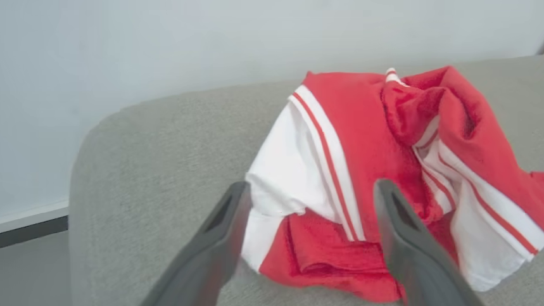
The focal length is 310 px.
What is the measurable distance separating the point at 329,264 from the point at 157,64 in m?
0.414

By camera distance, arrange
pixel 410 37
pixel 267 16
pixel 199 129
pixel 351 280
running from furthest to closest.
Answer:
pixel 410 37 → pixel 267 16 → pixel 199 129 → pixel 351 280

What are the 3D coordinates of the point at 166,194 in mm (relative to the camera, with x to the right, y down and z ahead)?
(-78, 31, 249)

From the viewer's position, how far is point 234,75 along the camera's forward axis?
0.555 meters

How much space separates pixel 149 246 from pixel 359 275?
0.462 feet

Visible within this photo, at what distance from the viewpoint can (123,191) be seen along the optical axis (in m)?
0.250

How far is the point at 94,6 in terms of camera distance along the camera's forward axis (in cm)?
40.4

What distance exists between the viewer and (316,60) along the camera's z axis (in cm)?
58.7

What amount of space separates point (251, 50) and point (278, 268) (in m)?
0.425

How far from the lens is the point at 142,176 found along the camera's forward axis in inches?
10.20

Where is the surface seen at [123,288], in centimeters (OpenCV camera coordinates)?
(-9.1, 8.4, 20.6)

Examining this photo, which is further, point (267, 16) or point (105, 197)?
point (267, 16)

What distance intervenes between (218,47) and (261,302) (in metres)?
0.409

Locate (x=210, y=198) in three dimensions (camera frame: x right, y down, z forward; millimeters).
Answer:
(-45, 35, 246)

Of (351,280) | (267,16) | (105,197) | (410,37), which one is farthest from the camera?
(410,37)

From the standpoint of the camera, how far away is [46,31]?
0.399 meters

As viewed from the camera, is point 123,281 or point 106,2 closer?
point 123,281

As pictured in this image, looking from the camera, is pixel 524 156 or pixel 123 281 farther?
pixel 524 156

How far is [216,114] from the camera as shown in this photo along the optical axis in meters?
0.313

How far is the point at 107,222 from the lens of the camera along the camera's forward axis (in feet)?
0.770

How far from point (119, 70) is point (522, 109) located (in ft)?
1.908

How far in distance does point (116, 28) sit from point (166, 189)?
288mm

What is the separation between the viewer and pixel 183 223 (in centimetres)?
23.2
